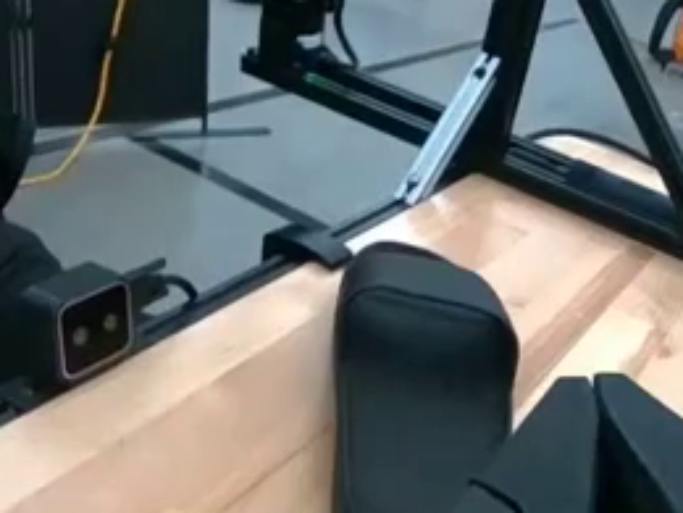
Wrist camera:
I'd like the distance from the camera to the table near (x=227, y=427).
I'd estimate 43.9 centimetres.
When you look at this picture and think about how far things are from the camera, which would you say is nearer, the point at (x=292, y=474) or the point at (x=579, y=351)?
It's the point at (x=292, y=474).
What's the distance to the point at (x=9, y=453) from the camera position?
It's about 41.0 centimetres away.
